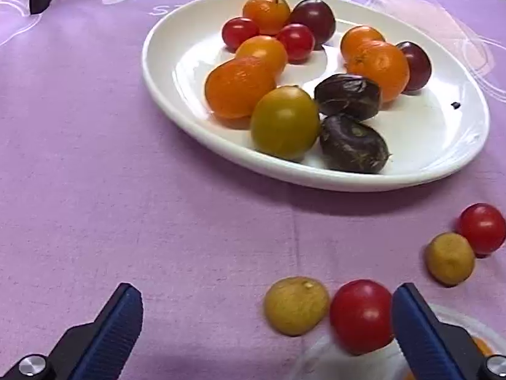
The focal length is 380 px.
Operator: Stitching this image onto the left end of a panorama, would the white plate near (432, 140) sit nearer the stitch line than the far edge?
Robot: yes
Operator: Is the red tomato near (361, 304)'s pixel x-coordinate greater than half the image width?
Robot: yes
